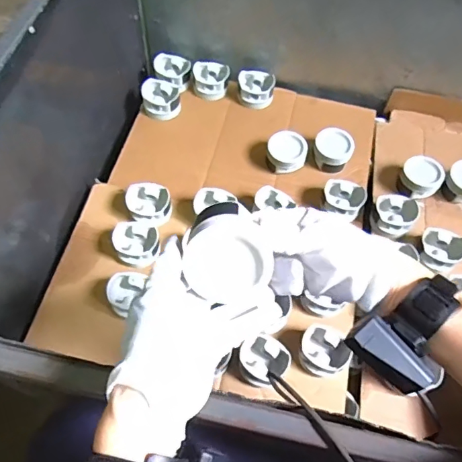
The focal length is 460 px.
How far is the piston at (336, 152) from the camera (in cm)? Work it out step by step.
Edge pixels: (333, 126), (333, 173)
Real size ≈ 9.1 cm
Apparent size = 173 − 126 = 47 px
Depth = focal length × real size / apparent size = 460 × 9.1 / 47 = 89.1 cm
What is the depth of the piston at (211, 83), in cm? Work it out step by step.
Edge pixels: (211, 61), (211, 100)
Real size ≈ 8.4 cm
Apparent size = 100 − 61 = 39 px
Depth = focal length × real size / apparent size = 460 × 8.4 / 39 = 99.1 cm
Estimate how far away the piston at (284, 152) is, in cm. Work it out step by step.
Edge pixels: (287, 130), (287, 173)
Real size ≈ 8.5 cm
Apparent size = 173 − 130 = 43 px
Depth = focal length × real size / apparent size = 460 × 8.5 / 43 = 90.9 cm
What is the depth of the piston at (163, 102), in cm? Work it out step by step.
Edge pixels: (160, 79), (161, 120)
Real size ≈ 8.6 cm
Apparent size = √((161 − 160)² + (120 − 79)²) = 41 px
Depth = focal length × real size / apparent size = 460 × 8.6 / 41 = 96.5 cm
